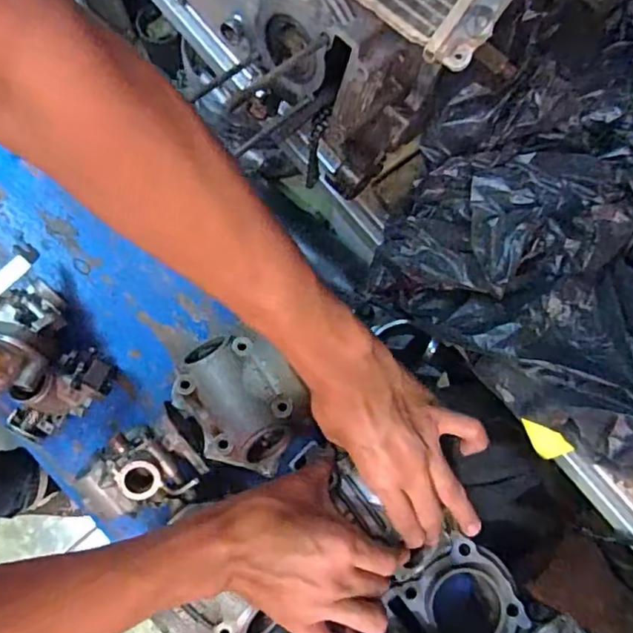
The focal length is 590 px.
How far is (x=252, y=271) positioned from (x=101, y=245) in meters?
0.393

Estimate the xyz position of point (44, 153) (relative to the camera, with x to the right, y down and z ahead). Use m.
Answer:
(-0.126, -0.075, 0.273)

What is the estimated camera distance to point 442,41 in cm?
43.3

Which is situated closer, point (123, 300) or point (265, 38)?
point (265, 38)

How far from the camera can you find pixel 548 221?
0.549 meters

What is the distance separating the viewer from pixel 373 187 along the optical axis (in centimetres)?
65.5

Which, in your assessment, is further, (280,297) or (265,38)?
(265,38)

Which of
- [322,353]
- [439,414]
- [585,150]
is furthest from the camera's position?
[585,150]

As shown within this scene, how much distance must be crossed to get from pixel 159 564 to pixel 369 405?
16.7 centimetres

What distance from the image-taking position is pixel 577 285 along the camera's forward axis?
56.0 cm

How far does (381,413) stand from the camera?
1.301ft

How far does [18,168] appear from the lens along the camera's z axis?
2.159ft

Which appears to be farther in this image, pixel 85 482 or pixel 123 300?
pixel 123 300

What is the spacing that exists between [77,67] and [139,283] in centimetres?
41.0

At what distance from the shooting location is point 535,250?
0.567 meters

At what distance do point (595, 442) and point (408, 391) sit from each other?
20.6 cm

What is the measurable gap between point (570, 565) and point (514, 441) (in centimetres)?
30.6

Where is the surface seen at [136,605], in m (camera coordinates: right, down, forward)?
(-0.109, 0.174, 0.345)

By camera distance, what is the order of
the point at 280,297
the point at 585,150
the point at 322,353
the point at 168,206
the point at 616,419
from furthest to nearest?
the point at 585,150 → the point at 616,419 → the point at 322,353 → the point at 280,297 → the point at 168,206

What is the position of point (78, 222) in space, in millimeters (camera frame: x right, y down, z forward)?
(-265, -103, 654)

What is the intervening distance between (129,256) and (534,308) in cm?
42.4

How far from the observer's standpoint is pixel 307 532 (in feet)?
1.280

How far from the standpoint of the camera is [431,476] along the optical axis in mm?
406
